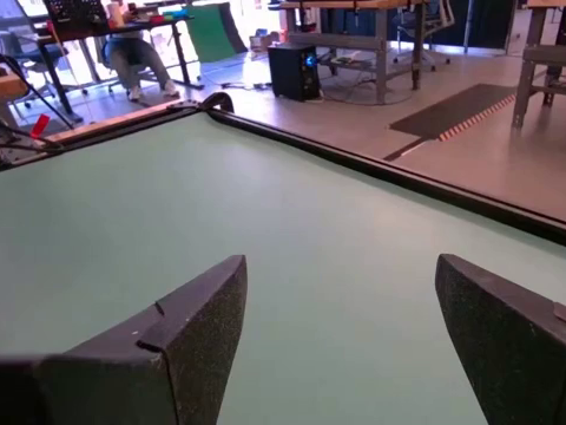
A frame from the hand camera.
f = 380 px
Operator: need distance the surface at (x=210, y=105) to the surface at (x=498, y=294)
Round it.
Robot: Around 80 centimetres.
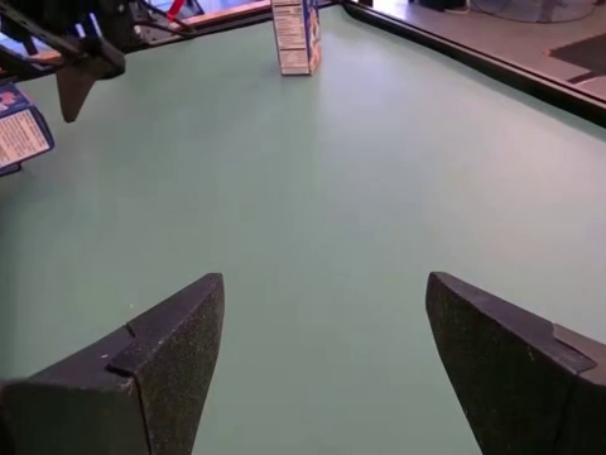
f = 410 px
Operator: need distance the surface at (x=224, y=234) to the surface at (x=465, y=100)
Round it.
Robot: Around 31 centimetres.
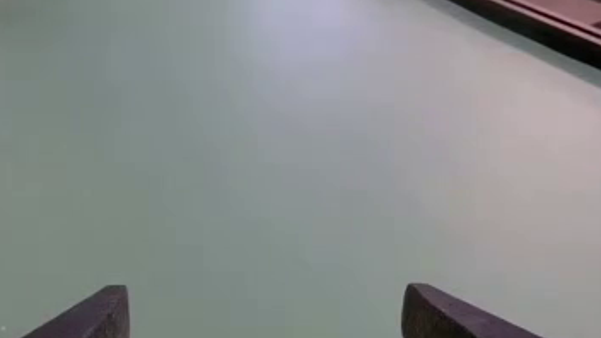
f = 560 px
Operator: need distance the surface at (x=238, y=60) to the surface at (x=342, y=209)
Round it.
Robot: Around 20 centimetres.
